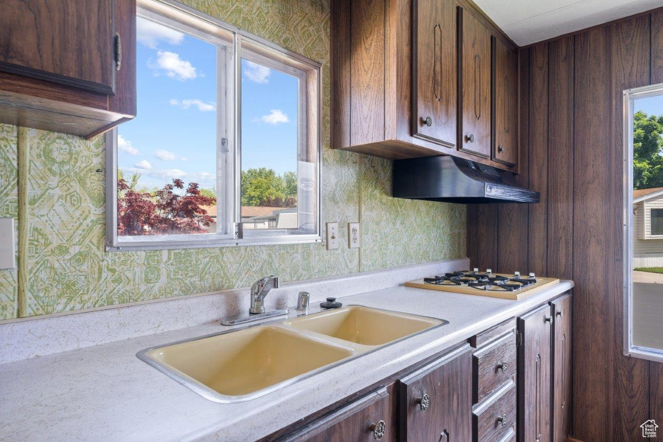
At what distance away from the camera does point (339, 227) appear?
1711 mm

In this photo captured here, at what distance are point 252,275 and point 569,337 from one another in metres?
1.87

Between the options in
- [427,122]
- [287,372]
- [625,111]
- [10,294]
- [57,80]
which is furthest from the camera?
[625,111]

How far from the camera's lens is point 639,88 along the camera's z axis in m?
2.05

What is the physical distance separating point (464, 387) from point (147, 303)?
989 millimetres

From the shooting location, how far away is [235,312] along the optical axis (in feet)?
4.27

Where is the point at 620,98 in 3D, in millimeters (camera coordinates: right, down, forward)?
(1563, -662, 2105)

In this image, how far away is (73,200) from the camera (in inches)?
39.0

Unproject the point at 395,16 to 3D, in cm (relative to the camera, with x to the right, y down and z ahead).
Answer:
(24, -77, 146)

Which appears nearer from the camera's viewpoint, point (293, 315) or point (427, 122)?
point (293, 315)

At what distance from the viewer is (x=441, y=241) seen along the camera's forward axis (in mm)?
2398

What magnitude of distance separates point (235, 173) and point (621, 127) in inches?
81.1

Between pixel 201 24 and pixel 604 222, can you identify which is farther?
pixel 604 222

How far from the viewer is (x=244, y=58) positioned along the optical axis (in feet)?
4.75

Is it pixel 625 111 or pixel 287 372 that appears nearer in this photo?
pixel 287 372

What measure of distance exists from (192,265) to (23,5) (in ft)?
2.50

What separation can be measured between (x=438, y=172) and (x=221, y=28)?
109 cm

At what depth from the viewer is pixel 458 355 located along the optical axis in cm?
119

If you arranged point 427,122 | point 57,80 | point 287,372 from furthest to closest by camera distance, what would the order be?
point 427,122 > point 287,372 > point 57,80

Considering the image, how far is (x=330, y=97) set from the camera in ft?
5.55

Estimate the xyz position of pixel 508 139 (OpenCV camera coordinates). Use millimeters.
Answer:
(1031, -477, 2268)

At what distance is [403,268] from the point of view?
204 centimetres

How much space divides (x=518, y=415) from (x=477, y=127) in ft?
4.31
